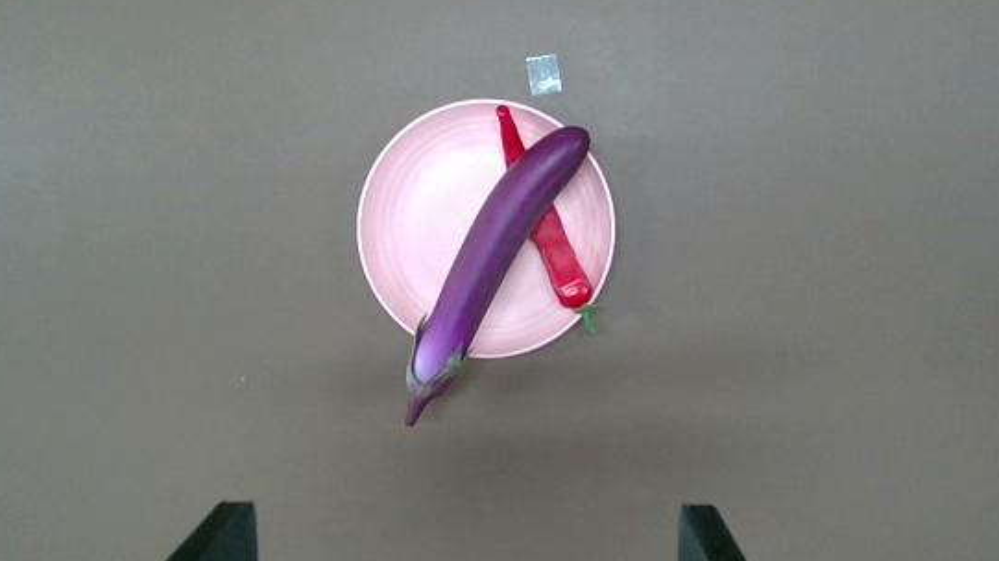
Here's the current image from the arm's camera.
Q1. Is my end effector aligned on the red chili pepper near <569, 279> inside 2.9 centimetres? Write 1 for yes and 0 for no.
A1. 0

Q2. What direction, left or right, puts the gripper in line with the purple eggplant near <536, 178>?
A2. right

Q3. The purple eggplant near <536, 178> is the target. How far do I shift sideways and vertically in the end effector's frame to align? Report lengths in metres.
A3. right: 0.025 metres, up: 0.083 metres

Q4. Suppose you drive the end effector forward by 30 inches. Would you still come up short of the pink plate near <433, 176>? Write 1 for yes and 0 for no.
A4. 0

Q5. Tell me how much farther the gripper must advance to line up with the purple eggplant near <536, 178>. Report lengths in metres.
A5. about 0.358 metres

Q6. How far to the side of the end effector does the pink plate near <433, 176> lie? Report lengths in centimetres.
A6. left: 5.5 centimetres

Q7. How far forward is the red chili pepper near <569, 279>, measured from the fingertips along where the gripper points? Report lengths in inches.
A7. about 14.5 inches

